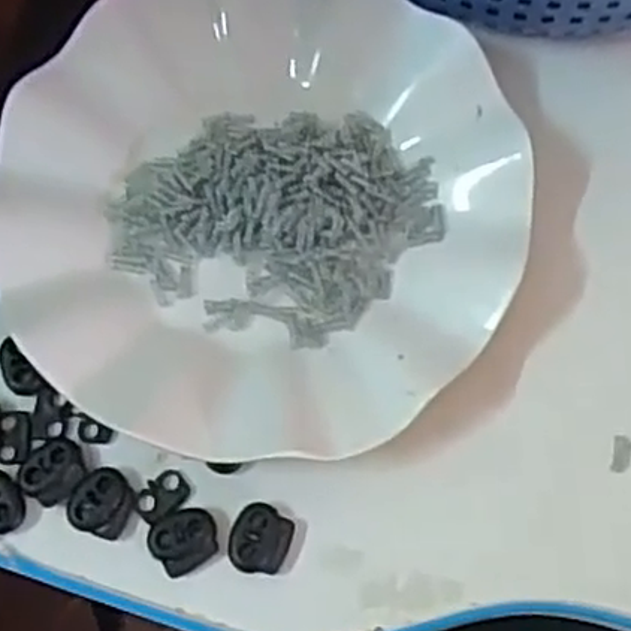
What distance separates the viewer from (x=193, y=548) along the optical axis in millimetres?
317

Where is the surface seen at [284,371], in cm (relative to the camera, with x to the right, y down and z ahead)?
(-1.0, 1.9, 32.9)

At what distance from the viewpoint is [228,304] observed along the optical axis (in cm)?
34.1

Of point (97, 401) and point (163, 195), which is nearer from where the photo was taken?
point (97, 401)

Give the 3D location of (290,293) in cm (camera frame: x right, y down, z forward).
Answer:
(-0.9, -0.8, 34.0)

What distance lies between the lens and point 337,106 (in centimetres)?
36.6

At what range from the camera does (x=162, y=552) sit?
0.316m

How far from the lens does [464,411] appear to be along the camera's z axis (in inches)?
13.05

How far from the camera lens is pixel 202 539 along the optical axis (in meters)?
0.317

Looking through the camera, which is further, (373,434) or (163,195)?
(163,195)

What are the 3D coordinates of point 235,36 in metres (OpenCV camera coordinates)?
(-0.030, -0.105, 0.368)

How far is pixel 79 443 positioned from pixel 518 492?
0.144 meters

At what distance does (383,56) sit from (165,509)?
180mm

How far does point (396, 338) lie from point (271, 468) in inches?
2.33

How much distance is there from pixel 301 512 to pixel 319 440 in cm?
2.8

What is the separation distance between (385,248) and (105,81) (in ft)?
0.397

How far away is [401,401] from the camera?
309 mm

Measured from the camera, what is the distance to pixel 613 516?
0.317 metres

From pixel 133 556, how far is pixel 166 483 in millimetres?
25

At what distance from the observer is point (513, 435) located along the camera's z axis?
0.328 metres
